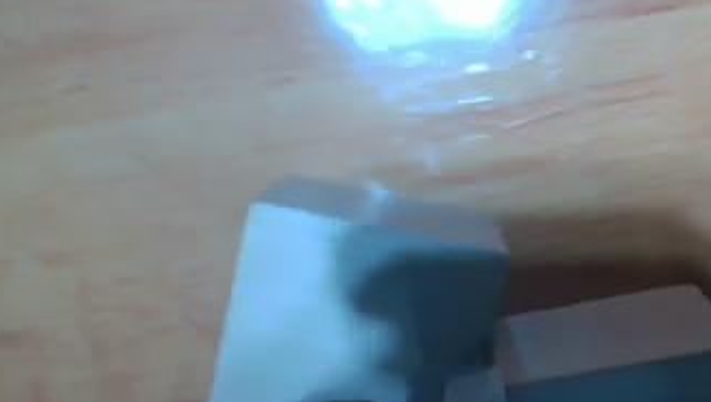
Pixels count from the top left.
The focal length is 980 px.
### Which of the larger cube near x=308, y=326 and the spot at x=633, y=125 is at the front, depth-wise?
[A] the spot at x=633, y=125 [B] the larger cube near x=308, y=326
B

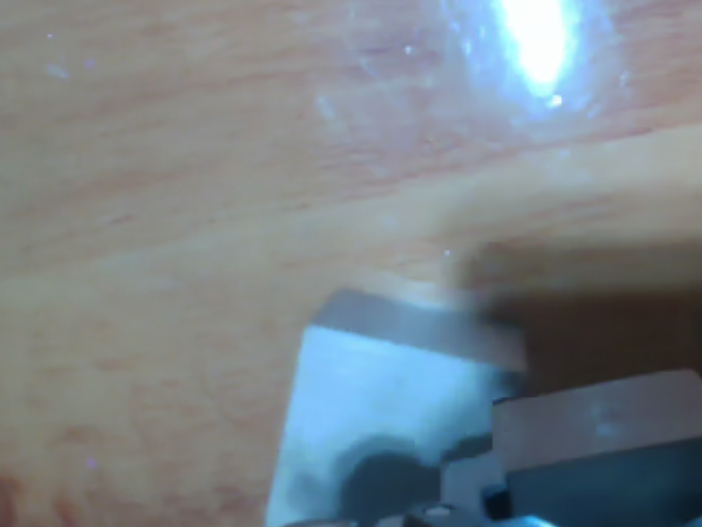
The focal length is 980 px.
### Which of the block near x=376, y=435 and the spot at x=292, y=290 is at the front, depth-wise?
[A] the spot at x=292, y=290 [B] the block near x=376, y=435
B

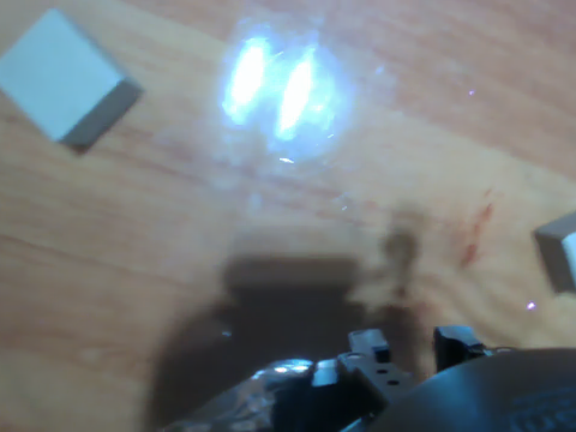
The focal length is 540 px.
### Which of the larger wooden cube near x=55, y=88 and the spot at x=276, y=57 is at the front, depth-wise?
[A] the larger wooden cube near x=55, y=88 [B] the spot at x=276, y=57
A

